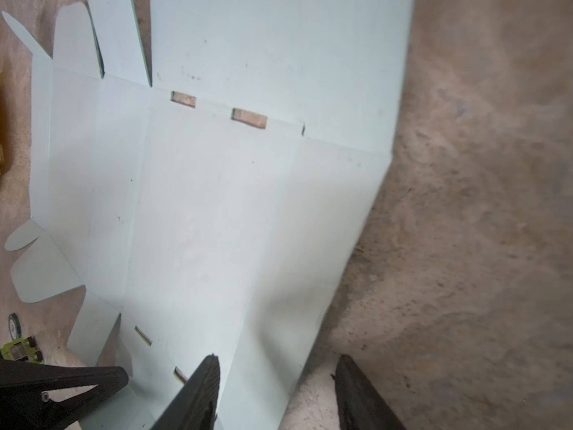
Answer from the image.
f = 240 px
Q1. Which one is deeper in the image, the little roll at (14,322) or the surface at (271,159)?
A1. the little roll at (14,322)

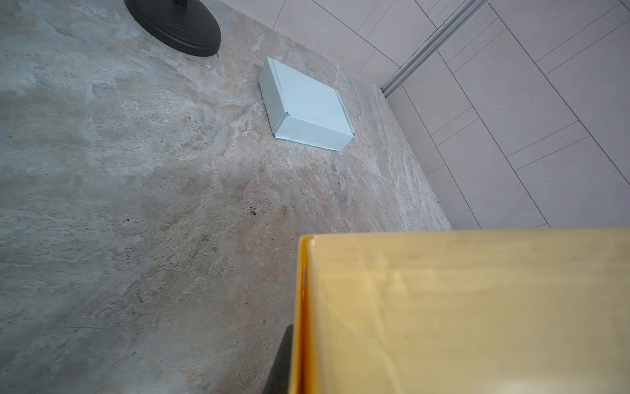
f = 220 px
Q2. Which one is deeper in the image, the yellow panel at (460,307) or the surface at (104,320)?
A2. the surface at (104,320)

